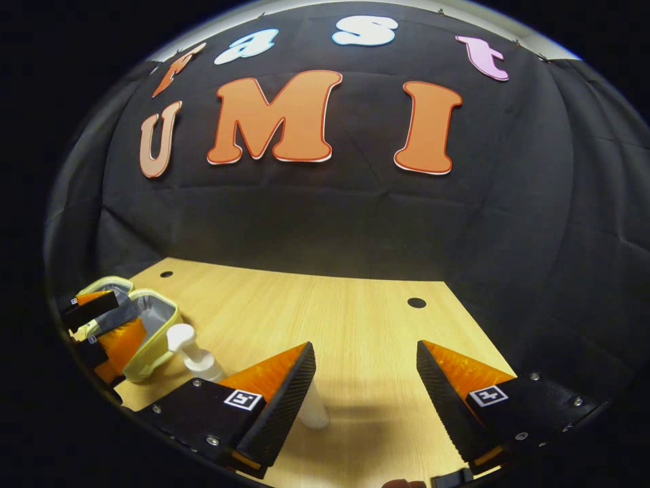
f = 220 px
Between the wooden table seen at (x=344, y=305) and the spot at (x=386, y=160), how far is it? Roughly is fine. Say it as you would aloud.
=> Forty-three centimetres
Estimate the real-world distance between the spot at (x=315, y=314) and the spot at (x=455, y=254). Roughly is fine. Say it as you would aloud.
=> Forty-seven centimetres
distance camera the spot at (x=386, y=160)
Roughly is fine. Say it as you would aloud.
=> Forty-nine centimetres
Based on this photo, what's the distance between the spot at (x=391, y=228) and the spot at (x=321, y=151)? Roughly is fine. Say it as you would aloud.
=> Thirty centimetres
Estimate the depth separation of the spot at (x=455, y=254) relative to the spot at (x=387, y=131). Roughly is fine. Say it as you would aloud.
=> Fourteen centimetres
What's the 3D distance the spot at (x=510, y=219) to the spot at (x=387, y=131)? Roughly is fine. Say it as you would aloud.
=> Forty-seven centimetres
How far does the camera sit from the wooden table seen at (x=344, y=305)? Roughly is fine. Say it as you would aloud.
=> Fifty-four centimetres
